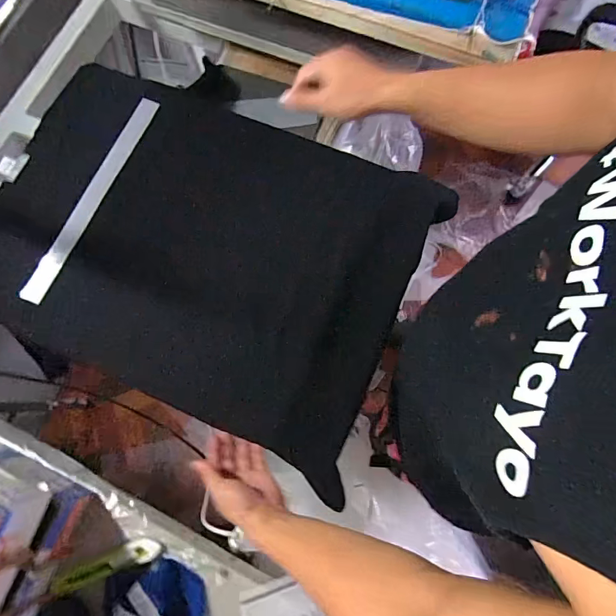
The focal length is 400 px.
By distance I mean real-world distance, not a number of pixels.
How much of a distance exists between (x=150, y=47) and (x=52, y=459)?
1.064m

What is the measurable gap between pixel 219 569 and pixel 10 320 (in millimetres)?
442

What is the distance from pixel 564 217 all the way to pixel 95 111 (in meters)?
0.631

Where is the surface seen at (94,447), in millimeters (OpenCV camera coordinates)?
(-693, 448, 1307)

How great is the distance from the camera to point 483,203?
1.511 meters

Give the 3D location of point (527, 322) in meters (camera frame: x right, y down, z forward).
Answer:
(0.147, 0.009, 0.270)

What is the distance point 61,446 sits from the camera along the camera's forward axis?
1.259 m

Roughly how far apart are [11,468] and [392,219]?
0.629 meters

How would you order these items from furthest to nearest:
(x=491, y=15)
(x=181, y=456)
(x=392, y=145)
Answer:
(x=181, y=456) > (x=392, y=145) > (x=491, y=15)

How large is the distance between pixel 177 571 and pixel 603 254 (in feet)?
2.086

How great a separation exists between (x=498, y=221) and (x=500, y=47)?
3.946 ft

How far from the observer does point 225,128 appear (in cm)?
57.5

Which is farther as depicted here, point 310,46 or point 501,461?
point 310,46

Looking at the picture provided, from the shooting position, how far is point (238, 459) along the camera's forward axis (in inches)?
23.54

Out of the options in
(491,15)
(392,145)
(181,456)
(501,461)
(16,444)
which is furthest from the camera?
(181,456)

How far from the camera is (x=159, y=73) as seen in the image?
1.167m

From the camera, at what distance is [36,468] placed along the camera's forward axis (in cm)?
58.0

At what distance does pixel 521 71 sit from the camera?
0.390 metres

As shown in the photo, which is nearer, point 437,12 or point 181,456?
point 437,12

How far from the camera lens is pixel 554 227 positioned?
0.934 ft

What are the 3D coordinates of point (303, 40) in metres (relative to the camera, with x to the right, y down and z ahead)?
(-0.008, -0.419, 0.604)

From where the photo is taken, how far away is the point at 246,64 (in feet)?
2.334

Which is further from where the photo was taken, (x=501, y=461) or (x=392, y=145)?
(x=392, y=145)
